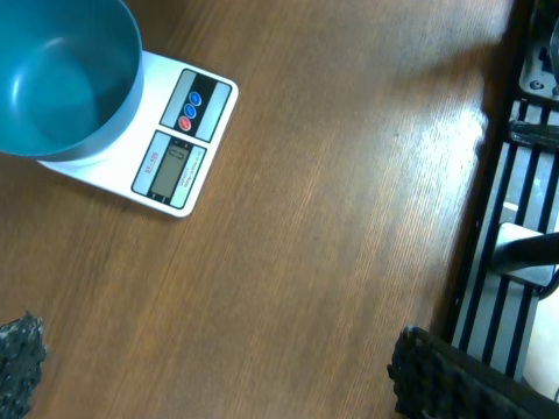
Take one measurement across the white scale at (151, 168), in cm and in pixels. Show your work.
True span ≈ 15.3 cm
Edges: (115, 193), (167, 58)
Span in pixels = √((167 - 115)² + (193 - 58)²) = 145 px
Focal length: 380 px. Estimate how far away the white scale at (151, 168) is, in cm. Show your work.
Distance = focal length · true span / span in pixels = 380 · 15.3 / 145 = 40.1 cm
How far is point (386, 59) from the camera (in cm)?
40.6
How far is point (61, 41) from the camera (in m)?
0.380
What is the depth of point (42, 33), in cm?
37.0
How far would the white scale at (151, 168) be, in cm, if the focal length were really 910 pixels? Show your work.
Distance = focal length · true span / span in pixels = 910 · 15.3 / 145 = 96.0 cm
